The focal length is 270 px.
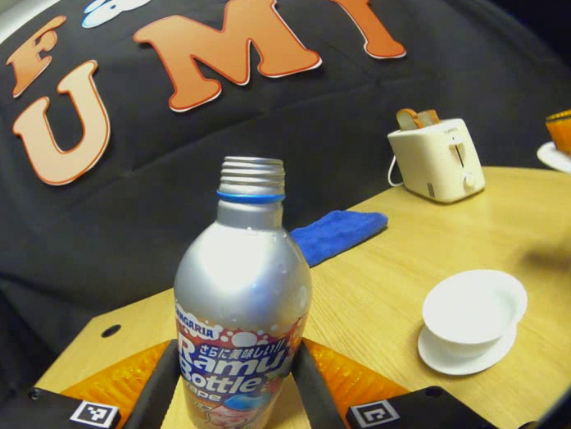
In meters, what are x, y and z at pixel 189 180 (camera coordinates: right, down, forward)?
(-0.180, -0.076, 0.473)

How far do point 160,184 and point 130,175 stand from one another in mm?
65

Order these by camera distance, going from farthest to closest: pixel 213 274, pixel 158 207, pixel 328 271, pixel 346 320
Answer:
pixel 158 207 → pixel 328 271 → pixel 346 320 → pixel 213 274

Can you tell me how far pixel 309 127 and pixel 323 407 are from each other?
1.753ft

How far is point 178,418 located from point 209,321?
0.653 ft

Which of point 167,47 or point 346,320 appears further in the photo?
point 167,47

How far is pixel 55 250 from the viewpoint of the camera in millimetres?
423

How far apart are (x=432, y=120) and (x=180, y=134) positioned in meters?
0.497

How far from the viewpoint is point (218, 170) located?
1.587ft

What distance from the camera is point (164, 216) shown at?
477mm

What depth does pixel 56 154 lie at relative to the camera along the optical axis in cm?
39.2

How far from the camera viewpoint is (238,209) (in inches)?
3.73

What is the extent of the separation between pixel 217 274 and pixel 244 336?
0.028 metres

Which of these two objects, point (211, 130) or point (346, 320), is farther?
point (211, 130)

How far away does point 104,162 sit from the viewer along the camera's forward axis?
0.418 metres

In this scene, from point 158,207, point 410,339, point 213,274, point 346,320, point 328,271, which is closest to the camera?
point 213,274

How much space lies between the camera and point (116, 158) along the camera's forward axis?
1.388ft

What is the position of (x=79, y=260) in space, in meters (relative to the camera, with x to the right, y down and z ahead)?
(-0.458, 0.111, 0.445)

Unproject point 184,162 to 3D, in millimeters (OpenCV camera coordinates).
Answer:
(-186, -116, 461)

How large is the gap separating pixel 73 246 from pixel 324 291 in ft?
1.742

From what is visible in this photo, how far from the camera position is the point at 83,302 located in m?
0.468

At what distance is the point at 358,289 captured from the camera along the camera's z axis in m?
0.311

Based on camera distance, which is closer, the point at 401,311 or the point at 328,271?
the point at 401,311
